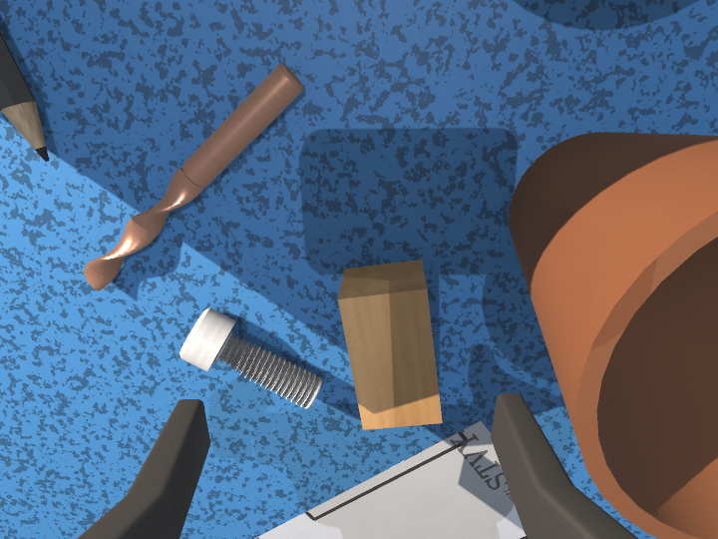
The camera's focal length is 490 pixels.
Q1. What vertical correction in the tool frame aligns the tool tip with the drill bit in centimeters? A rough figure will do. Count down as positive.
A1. -5

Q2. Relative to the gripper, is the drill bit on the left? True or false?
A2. True.

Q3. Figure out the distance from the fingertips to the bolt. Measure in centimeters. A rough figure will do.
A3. 5

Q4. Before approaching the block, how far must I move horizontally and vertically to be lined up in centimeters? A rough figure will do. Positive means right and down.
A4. 1, 0

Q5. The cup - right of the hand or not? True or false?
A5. True.

